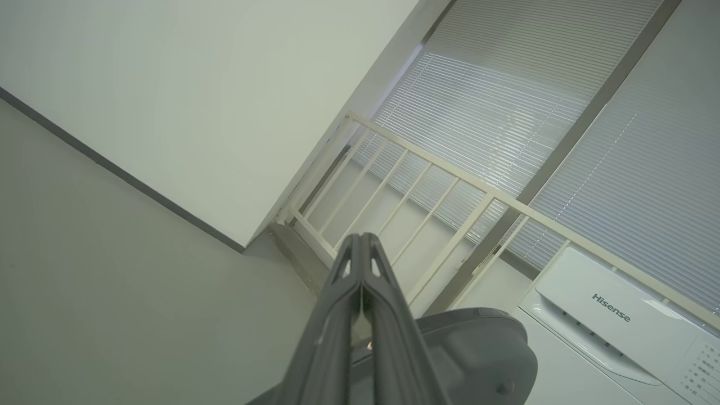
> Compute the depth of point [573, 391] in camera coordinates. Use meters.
Its depth is about 0.40 meters.
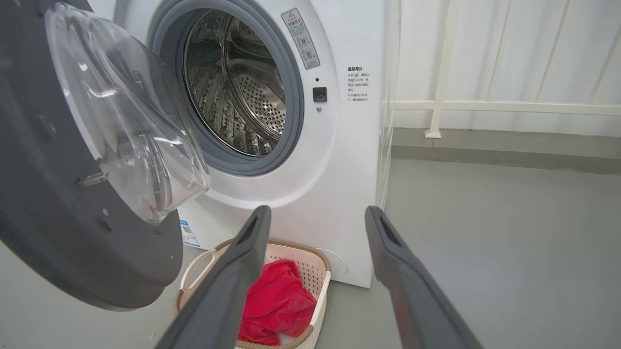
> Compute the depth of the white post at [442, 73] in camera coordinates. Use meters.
Its depth is about 1.05 meters.
